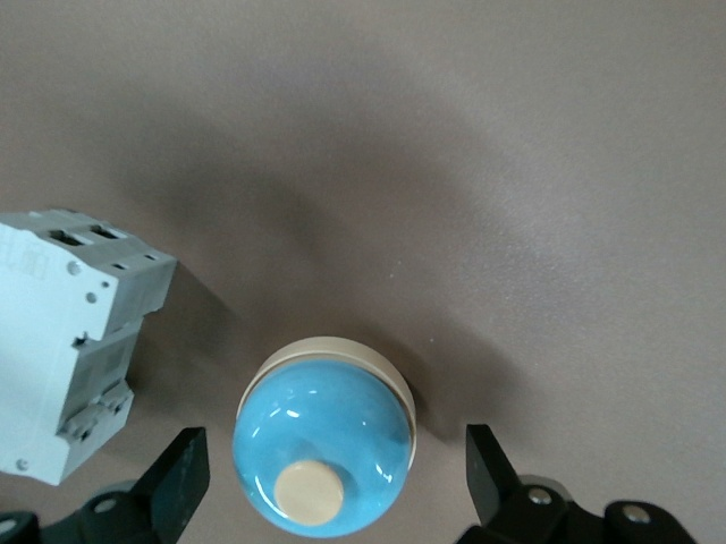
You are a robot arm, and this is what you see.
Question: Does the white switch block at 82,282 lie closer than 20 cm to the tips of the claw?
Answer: yes

